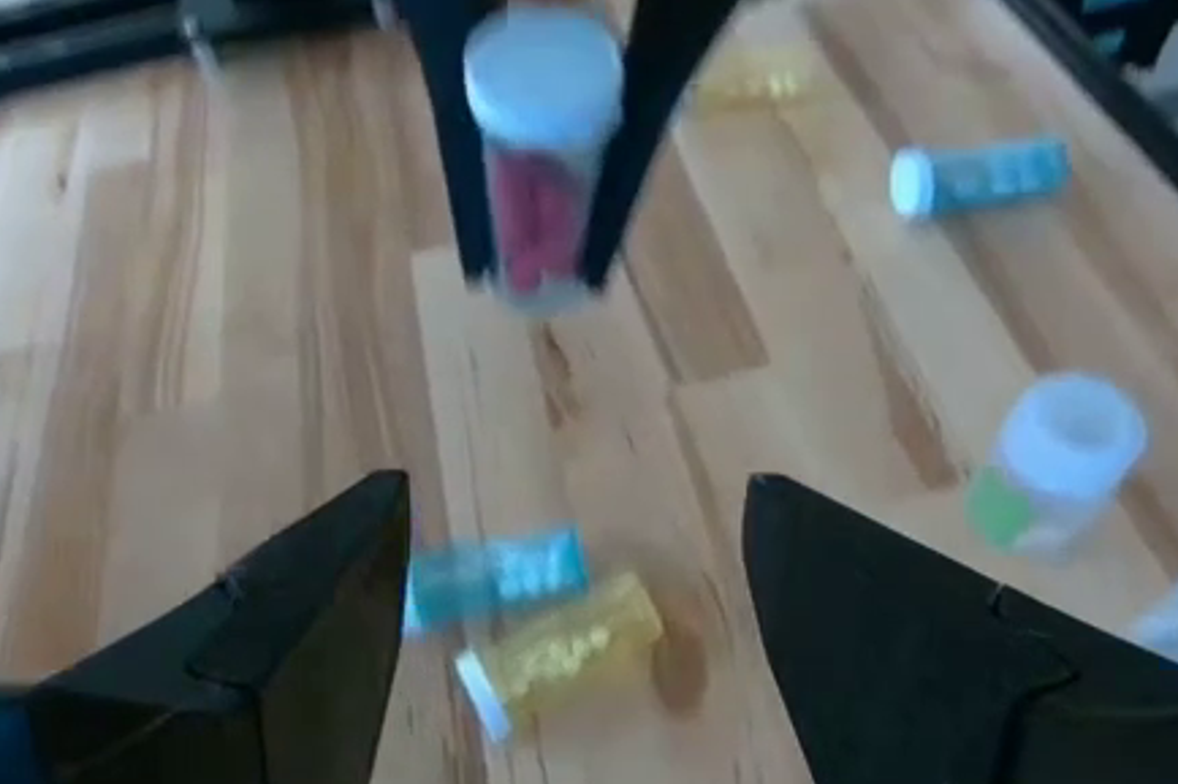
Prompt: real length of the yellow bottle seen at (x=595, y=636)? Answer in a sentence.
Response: Physically, the yellow bottle seen at (x=595, y=636) is about 6.3 cm in length.

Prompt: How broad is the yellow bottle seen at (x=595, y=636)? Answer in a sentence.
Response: Side to side, the width of the yellow bottle seen at (x=595, y=636) is about 2.5 cm.

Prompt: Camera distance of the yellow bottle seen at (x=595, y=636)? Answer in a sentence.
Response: The range from the camera to the yellow bottle seen at (x=595, y=636) is 28.0 cm.

